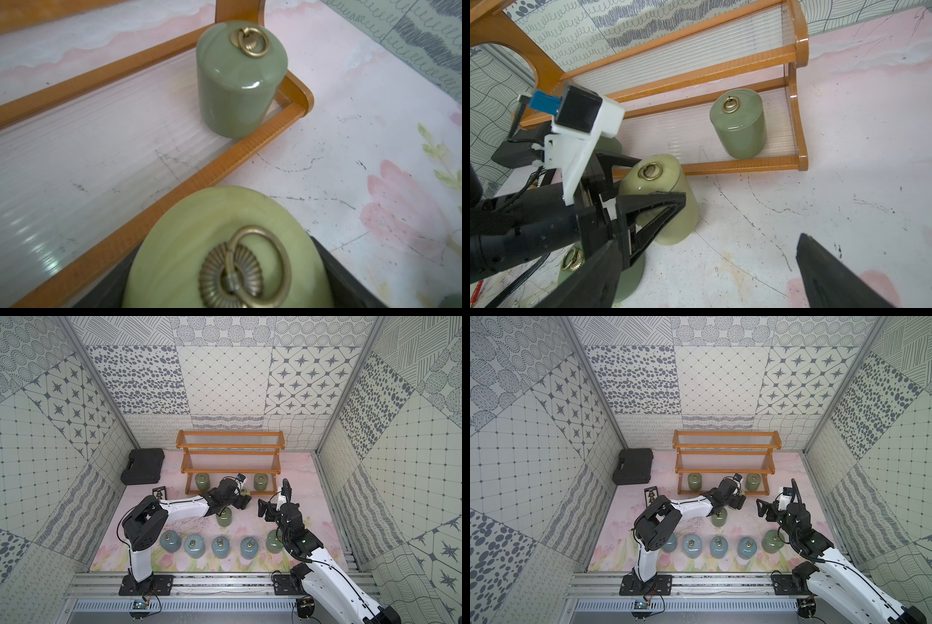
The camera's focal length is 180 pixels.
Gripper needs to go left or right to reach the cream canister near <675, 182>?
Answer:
Left.
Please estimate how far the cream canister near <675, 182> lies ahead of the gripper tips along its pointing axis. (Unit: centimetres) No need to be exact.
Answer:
11 centimeters.
